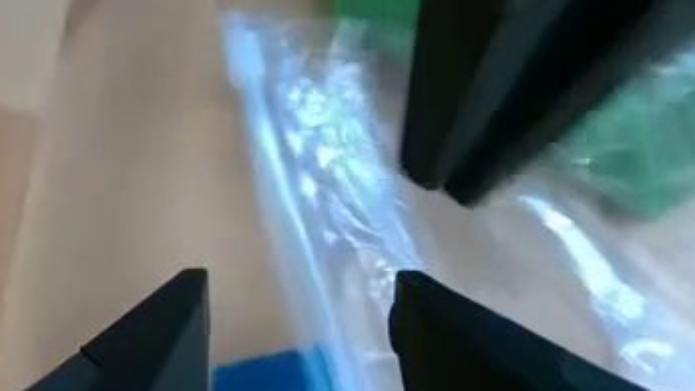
In this photo, does the surface at [145, 323] lie less than 46 millimetres from the point the shot was taken from? Reply YES or NO. Answer: NO
I'd like the distance from the camera to the surface at [27, 67]. Answer: 175 millimetres
Is it more than 60 millimetres from the camera to the surface at [173, 337]? Reply YES or NO. Answer: YES
Does the surface at [171, 25] lie farther from the camera than the surface at [147, 371]? Reply YES or NO. Answer: YES
